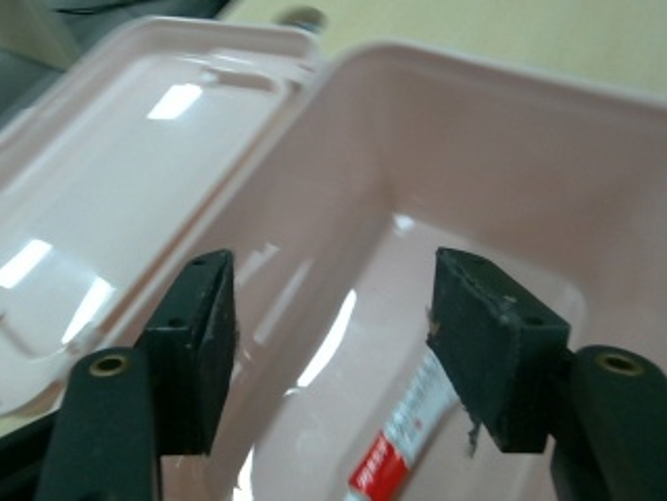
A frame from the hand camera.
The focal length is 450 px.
[INFO] camera depth of the point at [407, 374] (cm): 26
[INFO] depth to the point at [367, 391] (cm): 25
[INFO] the point at [532, 349] camera range (cm): 7
